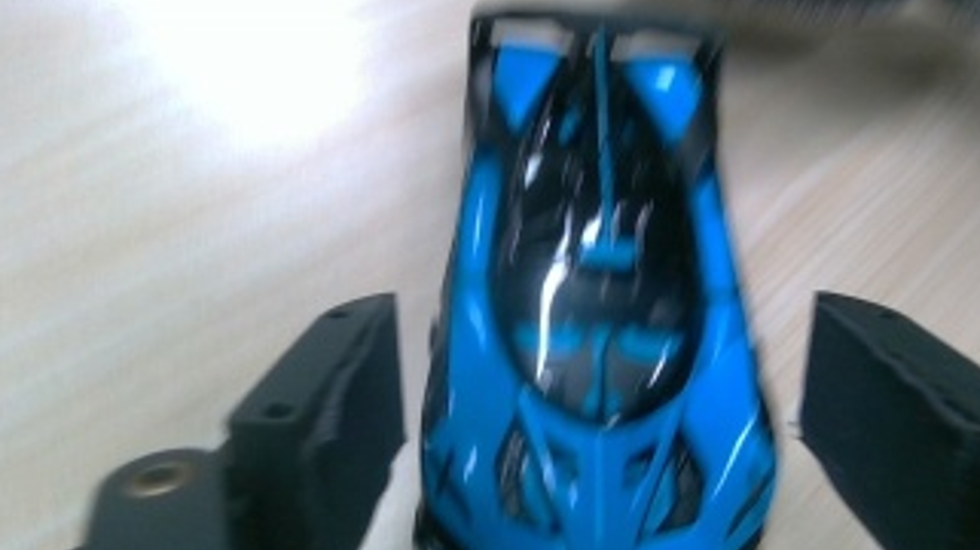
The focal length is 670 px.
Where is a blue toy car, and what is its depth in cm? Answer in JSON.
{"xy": [596, 441], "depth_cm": 12.3}
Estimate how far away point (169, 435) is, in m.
0.14
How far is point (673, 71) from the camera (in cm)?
17.7
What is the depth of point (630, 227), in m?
0.14
